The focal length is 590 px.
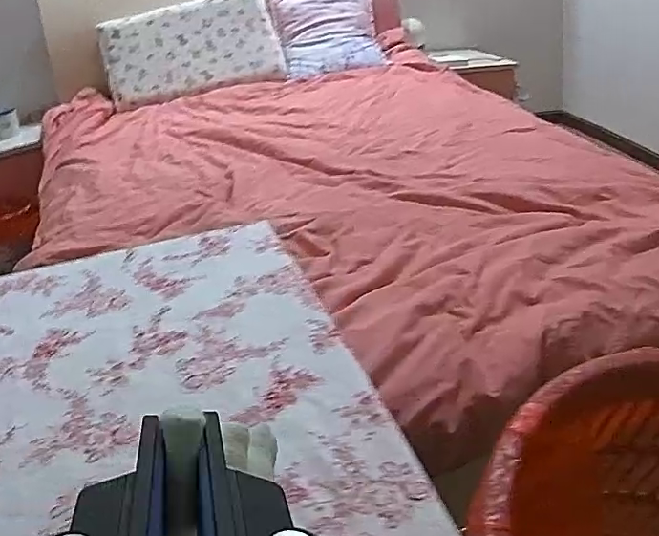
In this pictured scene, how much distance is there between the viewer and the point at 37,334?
0.392 meters

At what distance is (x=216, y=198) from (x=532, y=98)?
234.8cm

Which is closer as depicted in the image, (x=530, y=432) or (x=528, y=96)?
(x=530, y=432)

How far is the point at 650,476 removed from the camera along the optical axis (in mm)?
380

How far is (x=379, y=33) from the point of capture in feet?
7.758

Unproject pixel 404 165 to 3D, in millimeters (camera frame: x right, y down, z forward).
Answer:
(180, -235, 1363)

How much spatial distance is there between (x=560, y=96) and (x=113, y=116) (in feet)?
7.740

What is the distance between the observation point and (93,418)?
31.7cm

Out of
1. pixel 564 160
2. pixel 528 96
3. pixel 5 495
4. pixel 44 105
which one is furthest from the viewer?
pixel 528 96

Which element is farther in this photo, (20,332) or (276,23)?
(276,23)

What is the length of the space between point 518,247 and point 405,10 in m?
1.901

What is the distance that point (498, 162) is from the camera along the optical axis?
1.344 metres

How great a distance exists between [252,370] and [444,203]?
0.883m

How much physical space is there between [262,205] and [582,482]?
916 mm

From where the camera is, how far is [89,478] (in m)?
0.277

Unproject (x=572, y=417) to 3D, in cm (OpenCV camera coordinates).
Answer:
(15.9, 9.0, 34.6)

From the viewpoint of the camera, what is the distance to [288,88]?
79.33 inches

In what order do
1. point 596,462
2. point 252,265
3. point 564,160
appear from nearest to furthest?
point 596,462 → point 252,265 → point 564,160

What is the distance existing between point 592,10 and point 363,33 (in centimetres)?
134.1

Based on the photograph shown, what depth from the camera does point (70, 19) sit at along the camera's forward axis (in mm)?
1945

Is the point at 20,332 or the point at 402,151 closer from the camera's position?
the point at 20,332

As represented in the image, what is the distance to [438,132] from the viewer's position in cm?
154.9

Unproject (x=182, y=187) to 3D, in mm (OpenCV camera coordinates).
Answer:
(-324, -181, 1290)
